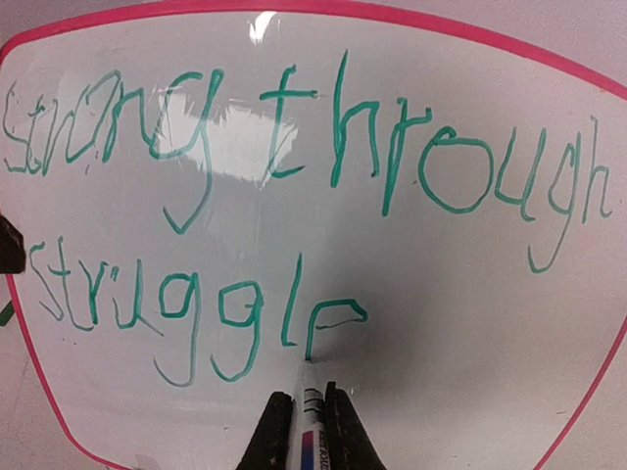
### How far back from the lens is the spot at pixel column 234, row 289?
13cm.

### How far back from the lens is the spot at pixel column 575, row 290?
12cm.

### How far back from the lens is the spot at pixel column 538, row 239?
12cm.

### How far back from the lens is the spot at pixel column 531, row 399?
14cm.

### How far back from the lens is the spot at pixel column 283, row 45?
10cm.

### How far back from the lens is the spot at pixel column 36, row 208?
12cm.

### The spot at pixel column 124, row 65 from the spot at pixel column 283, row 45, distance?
6cm.

